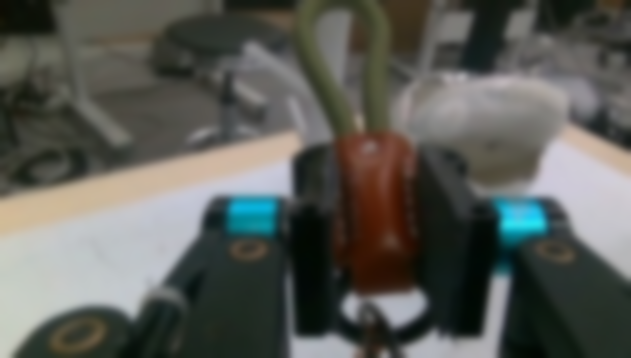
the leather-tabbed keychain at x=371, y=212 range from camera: 9.9 centimeters
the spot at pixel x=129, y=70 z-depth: 212.1 centimeters
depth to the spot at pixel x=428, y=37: 225.0 centimeters
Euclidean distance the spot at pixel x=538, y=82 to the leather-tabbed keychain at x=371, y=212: 26.1 centimeters
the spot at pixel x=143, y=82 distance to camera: 203.3 centimeters
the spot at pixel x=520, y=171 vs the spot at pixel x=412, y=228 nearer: The spot at pixel x=412, y=228
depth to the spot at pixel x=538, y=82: 30.3 centimeters
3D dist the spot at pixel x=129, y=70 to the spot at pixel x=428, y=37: 148.8 centimeters
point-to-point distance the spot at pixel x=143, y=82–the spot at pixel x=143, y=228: 186.7 centimeters
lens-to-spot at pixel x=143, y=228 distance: 34.9 centimeters
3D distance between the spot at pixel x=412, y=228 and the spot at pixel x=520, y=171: 28.0 centimeters
